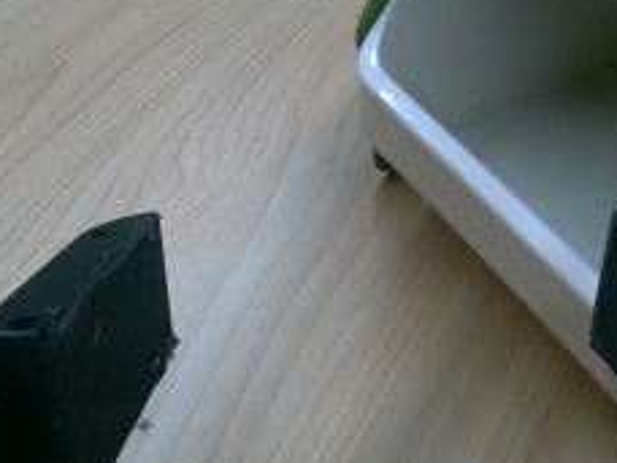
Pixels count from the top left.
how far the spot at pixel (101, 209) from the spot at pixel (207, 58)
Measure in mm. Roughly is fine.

85 mm

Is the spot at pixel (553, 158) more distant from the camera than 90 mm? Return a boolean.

True

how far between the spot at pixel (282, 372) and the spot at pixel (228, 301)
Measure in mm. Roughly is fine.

29 mm

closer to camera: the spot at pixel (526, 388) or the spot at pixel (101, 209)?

The spot at pixel (526, 388)

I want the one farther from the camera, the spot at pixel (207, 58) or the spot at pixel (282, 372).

The spot at pixel (207, 58)

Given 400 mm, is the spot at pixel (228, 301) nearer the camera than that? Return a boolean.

True

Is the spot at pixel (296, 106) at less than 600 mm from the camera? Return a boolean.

True

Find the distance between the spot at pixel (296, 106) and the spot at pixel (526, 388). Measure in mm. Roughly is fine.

136 mm

